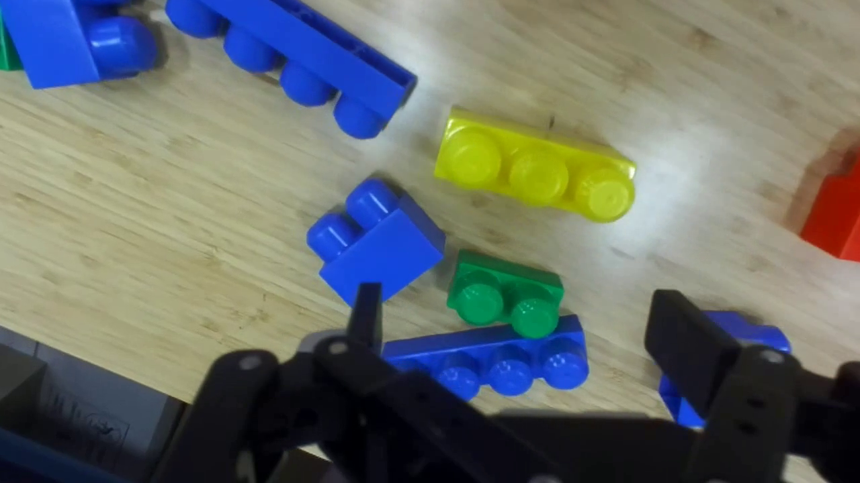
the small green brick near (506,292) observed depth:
0.285 m.
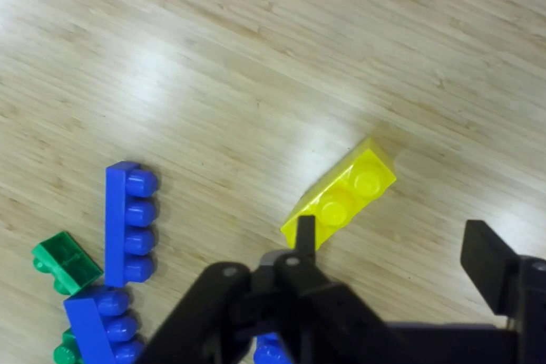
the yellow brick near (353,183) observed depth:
0.275 m.
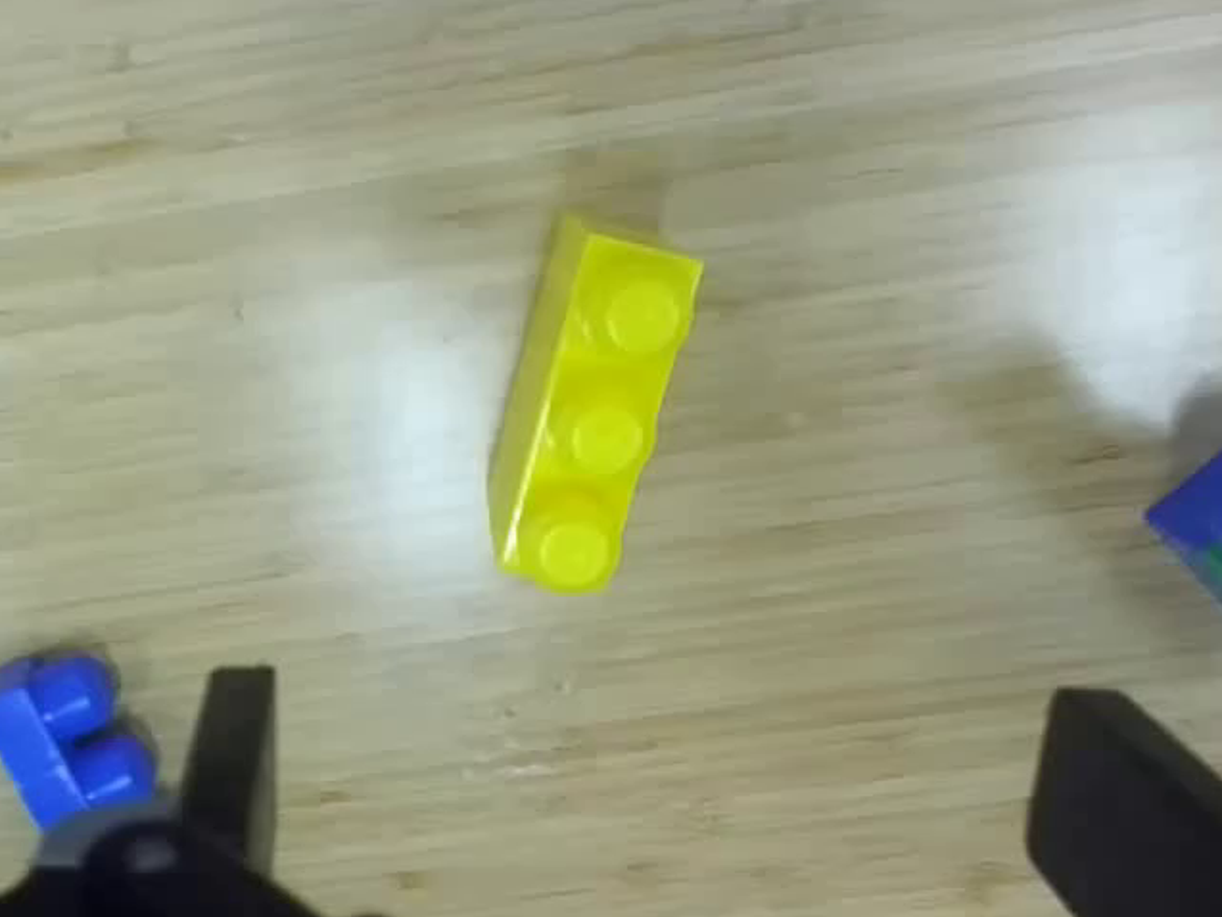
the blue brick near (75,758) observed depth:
0.474 m.
